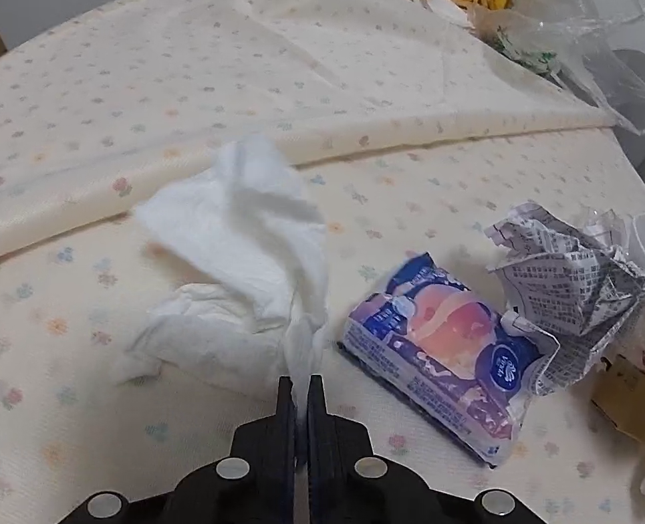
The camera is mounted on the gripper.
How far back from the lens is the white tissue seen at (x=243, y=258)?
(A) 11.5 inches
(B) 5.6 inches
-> (B) 5.6 inches
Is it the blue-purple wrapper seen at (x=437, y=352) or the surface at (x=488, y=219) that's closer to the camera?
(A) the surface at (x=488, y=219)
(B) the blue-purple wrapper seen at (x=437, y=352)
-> (B) the blue-purple wrapper seen at (x=437, y=352)
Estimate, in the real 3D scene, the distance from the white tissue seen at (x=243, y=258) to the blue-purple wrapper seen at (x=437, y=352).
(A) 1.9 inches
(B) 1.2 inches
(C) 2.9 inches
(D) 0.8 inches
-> (C) 2.9 inches
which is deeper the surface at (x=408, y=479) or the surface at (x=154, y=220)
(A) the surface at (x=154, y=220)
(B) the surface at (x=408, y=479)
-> (A) the surface at (x=154, y=220)
